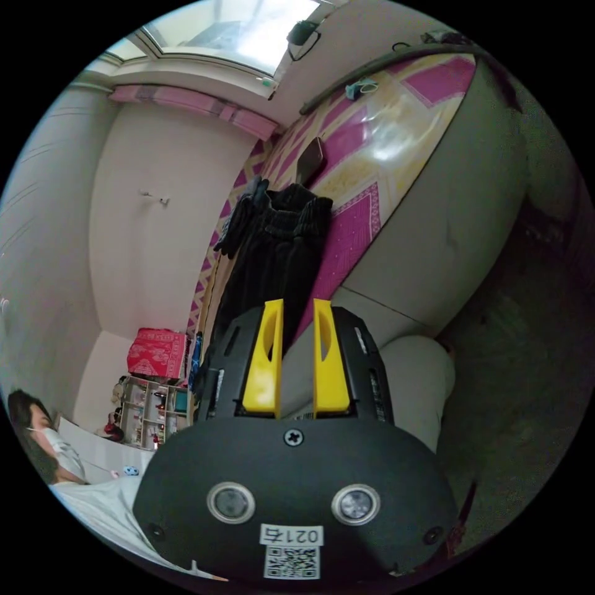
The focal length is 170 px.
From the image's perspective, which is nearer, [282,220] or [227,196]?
[282,220]

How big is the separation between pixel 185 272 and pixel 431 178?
3.204 meters

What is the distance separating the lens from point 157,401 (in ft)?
7.894

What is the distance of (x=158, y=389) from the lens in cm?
256.8

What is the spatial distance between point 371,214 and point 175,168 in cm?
284.9

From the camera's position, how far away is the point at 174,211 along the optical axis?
1999 millimetres

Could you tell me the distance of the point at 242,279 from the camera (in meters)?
0.442

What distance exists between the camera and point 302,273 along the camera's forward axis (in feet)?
0.999

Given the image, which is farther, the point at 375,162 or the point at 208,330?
the point at 208,330

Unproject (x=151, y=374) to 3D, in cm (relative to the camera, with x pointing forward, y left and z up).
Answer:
(246.1, 269.9, -136.9)

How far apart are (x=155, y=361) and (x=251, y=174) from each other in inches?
142.71

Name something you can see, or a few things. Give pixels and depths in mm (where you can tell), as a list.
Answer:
- dark cloth (238,223): 750 mm
- person (49,446)
- pink patterned mat (383,143)
- pants (272,261)
- phone (310,161): 372 mm
- shelf (149,408)

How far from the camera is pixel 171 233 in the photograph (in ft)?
7.116

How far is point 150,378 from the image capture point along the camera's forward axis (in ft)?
8.271

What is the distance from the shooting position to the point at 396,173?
0.628 ft

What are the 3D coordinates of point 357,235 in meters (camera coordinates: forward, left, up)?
(0.244, -0.095, 0.098)

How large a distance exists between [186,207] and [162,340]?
2648 mm
